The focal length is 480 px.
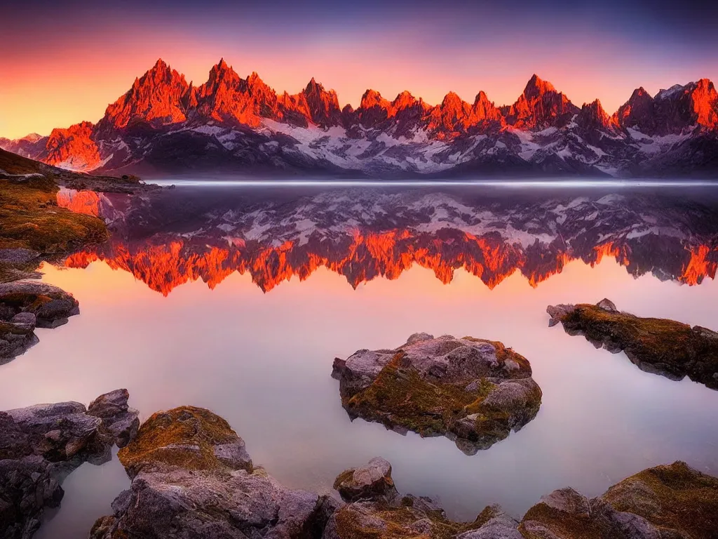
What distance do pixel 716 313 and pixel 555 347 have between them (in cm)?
1084

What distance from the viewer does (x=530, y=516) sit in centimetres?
946

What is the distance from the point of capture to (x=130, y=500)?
875 centimetres

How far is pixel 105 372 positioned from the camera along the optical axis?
54.2ft

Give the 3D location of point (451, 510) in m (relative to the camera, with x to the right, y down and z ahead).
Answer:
(1.96, 5.13, 10.23)

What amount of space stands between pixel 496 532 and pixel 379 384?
6.72 m

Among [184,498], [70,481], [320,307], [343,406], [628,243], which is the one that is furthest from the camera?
[628,243]

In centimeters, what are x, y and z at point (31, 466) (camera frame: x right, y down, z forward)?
(-677, 407, 995)

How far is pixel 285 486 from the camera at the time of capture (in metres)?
10.6

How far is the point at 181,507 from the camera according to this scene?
27.1 feet

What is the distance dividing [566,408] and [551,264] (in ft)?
78.0

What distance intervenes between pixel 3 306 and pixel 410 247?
30.6m

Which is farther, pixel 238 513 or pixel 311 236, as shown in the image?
pixel 311 236

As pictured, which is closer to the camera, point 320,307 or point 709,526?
point 709,526

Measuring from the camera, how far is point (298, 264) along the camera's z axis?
3609cm

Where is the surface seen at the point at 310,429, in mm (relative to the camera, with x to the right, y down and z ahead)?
(-1305, 4354, 13055)

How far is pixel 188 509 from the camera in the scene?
8.32 metres

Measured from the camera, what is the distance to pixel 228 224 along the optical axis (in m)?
62.5

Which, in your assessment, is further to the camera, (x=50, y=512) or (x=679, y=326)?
(x=679, y=326)

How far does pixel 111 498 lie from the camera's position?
10.4 meters

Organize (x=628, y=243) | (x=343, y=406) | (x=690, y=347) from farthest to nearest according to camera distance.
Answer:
(x=628, y=243) > (x=690, y=347) > (x=343, y=406)

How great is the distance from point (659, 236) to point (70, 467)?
186 feet

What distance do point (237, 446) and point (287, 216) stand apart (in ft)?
207
